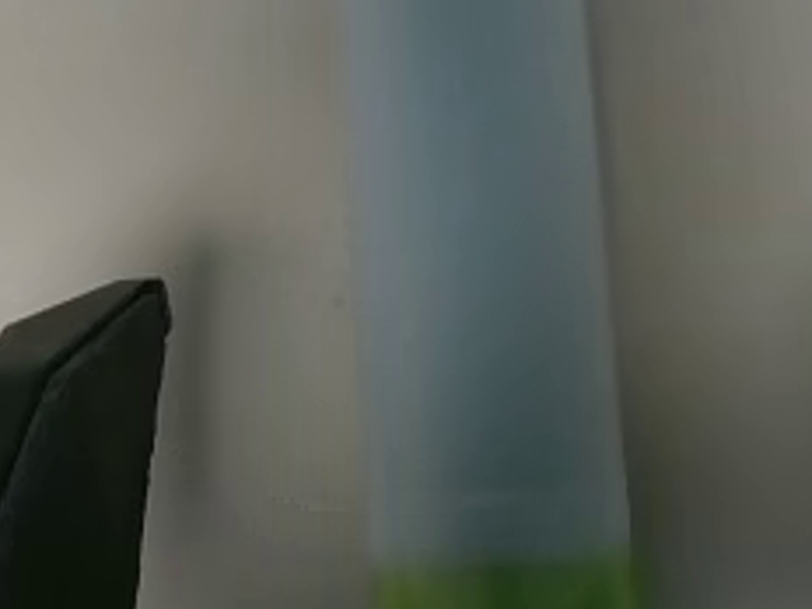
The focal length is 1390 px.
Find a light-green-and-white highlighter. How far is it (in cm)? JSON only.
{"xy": [481, 435], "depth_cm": 13.5}
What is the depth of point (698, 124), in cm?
14.0
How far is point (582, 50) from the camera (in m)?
0.143
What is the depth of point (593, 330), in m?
0.139
